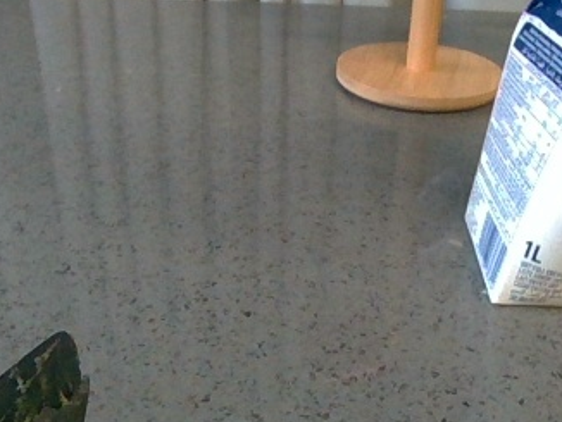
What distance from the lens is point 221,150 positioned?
16.37 inches

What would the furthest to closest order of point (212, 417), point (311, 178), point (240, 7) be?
point (240, 7), point (311, 178), point (212, 417)

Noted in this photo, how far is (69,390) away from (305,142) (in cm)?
34.8

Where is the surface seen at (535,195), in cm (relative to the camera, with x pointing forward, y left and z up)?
(26.7, -10.0, 0.6)

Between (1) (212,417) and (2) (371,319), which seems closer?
(1) (212,417)

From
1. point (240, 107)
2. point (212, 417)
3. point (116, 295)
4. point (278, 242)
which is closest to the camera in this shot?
point (212, 417)

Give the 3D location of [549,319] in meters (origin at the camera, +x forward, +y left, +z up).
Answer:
(0.284, -0.112, -0.045)

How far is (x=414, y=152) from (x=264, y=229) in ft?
0.429

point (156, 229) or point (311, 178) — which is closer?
point (156, 229)

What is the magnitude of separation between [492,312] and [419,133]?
0.184 metres

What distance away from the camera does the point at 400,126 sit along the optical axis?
0.457 meters

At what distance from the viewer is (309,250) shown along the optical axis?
1.065 feet

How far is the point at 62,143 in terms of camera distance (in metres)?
0.419

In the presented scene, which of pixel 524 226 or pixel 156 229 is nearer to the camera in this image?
pixel 524 226

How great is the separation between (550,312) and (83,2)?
1.919ft

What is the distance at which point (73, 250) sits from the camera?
0.319 meters

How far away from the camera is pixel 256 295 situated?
29.4 centimetres

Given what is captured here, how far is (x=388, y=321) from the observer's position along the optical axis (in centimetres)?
28.2

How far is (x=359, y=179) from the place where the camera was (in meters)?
0.389

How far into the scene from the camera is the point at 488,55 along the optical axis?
1.952 feet

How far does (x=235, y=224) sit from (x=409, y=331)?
0.108 m

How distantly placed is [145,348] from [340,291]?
0.283ft

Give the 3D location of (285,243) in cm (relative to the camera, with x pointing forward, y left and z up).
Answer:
(33.0, -0.2, -1.6)
